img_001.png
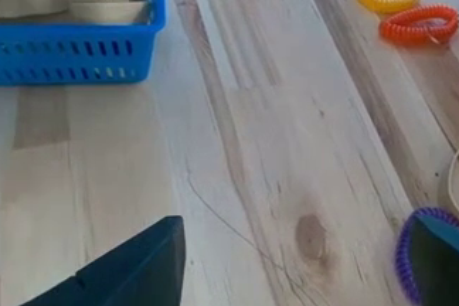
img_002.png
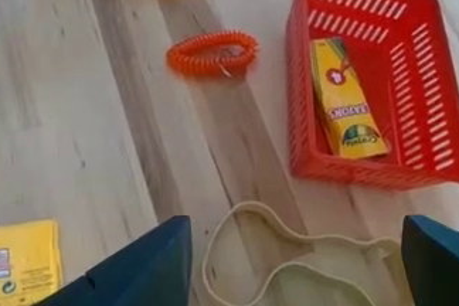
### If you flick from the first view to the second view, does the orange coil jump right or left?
left

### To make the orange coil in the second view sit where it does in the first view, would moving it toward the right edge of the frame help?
yes

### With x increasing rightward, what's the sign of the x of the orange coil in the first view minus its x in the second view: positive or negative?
positive

